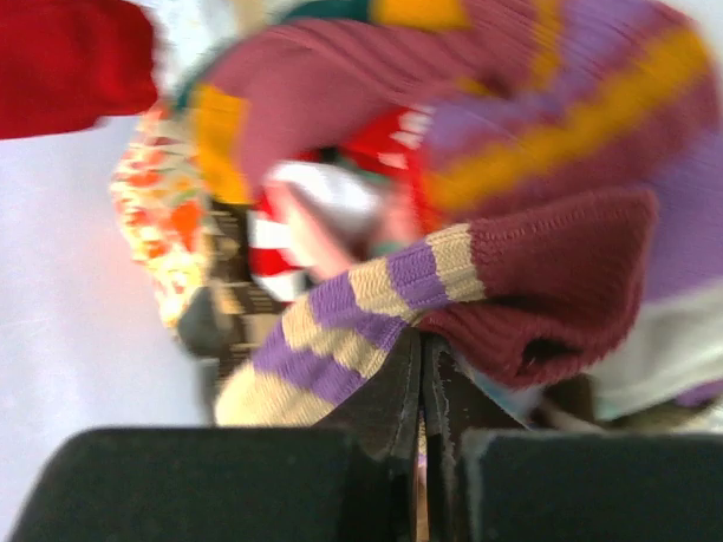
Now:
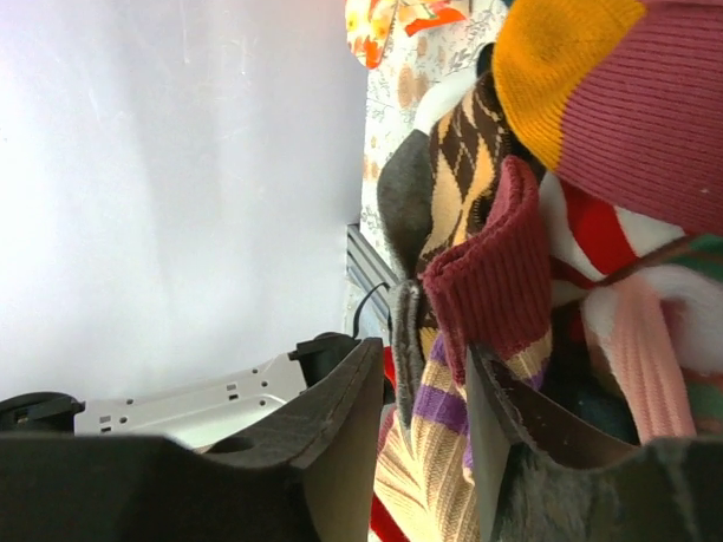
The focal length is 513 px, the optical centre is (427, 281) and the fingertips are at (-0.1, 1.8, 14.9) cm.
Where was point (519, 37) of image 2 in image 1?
[210, 149]
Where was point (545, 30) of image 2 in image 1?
[220, 138]
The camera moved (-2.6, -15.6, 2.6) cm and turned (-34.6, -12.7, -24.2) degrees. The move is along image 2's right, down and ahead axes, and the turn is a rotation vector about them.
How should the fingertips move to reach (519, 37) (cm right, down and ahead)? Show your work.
In image 1: (210, 149)
Lens distortion: small
Corrected for the turn = (210, 149) rotated by (34.6, 12.7, 24.2) degrees = (447, -379)
Disparity in y = -379 - 37 = -416 px
Pixels from centre = -379 - 281 = -660 px
Depth = (focal length × move down - pixels from centre × move ahead) / disparity = (513 × (-15.6) - (-660) × 2.6) / (-416) = (-8002.8 - (-1716)) / (-416) = -6286.8 / (-416) = 15.1 cm
Right of the camera = (x - centre x) × depth / focal length = (519 - 427) × 15.1 / 513 = 2.7 cm
Down from the camera = (y - centre y) × depth / focal length = (37 - 281) × 15.1 / 513 = -7.2 cm
From the fingertips = (right, down, depth) - fingertips = (2.7, -7.2, 15.1) - (-0.1, 1.8, 14.9) = (2.8, -9.0, 0.2) cm
Between the fingers? no
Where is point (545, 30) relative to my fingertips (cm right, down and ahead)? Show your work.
In image 1: (220, 138)
Lens distortion: small
Corrected for the turn = (220, 138) rotated by (34.6, 12.7, 24.2) degrees = (466, -399)
Disparity in y = -399 - 30 = -429 px
Pixels from centre = -399 - 281 = -680 px
Depth = (focal length × move down - pixels from centre × move ahead) / disparity = (513 × (-15.6) - (-680) × 2.6) / (-429) = (-8002.8 - (-1768)) / (-429) = -6234.8 / (-429) = 14.5 cm
Right of the camera = (x - centre x) × depth / focal length = (545 - 427) × 14.5 / 513 = 3.3 cm
Down from the camera = (y - centre y) × depth / focal length = (30 - 281) × 14.5 / 513 = -7.1 cm
From the fingertips = (right, down, depth) - fingertips = (3.3, -7.1, 14.5) - (-0.1, 1.8, 14.9) = (3.4, -8.9, -0.4) cm
Between the fingers? no
